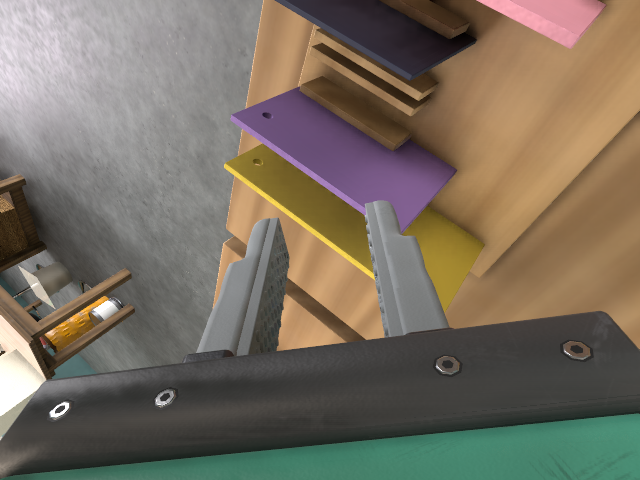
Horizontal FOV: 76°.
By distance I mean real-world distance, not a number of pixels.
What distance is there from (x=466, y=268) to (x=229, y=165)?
0.192 metres

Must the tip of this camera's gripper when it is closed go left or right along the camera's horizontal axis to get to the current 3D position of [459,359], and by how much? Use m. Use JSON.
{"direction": "right", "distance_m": 0.021}

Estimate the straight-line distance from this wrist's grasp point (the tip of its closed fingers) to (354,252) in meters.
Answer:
0.121

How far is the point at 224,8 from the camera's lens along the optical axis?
1.408 metres

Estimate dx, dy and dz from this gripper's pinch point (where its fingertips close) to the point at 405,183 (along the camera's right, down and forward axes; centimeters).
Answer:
(5.6, -3.5, 11.6)

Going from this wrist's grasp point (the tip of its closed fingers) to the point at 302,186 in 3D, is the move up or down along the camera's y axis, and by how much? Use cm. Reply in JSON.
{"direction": "up", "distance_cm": 3.7}

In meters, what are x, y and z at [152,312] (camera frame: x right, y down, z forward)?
(-1.351, 0.585, 3.309)

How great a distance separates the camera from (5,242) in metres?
3.788

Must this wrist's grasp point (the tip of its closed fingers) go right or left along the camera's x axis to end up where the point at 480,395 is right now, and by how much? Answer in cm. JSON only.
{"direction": "right", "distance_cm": 2.2}

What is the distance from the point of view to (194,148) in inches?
74.84

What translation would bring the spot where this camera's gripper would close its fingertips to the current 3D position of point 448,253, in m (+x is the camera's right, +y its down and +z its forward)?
(0.095, 0.014, 0.145)

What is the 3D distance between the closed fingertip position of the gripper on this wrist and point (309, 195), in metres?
0.148

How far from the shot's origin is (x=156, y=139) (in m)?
2.041

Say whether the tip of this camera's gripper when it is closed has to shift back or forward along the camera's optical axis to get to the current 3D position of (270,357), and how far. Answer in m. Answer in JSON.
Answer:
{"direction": "back", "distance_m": 0.086}

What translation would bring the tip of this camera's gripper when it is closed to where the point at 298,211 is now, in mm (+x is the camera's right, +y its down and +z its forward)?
(-18, -17, 130)

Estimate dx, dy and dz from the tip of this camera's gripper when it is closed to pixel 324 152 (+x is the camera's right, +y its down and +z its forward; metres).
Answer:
(0.001, -0.056, 0.113)

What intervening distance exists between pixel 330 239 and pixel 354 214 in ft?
0.118

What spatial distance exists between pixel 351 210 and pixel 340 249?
0.042 meters

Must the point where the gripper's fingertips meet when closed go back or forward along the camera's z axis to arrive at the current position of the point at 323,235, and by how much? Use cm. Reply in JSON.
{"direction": "forward", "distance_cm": 12.1}

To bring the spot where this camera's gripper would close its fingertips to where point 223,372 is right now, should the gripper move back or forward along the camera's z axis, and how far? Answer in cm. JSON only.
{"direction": "back", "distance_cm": 8.7}
